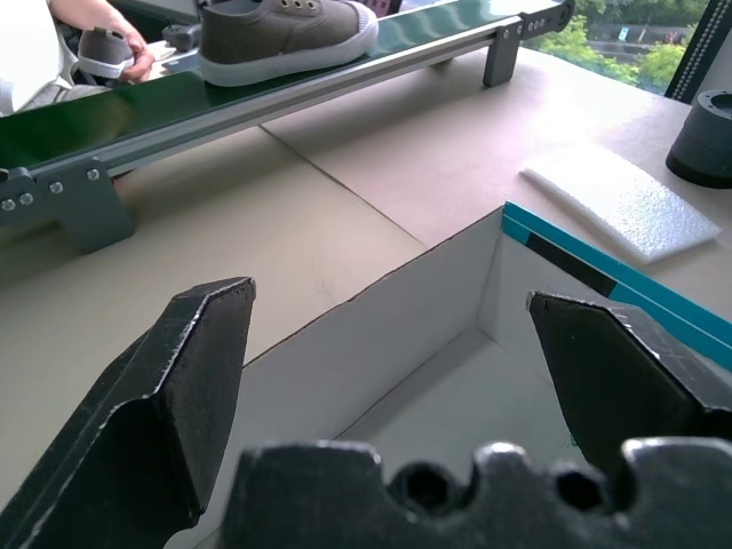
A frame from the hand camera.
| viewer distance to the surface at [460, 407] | 250 mm |
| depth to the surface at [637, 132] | 458 mm |
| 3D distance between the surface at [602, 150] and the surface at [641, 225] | 118 mm |
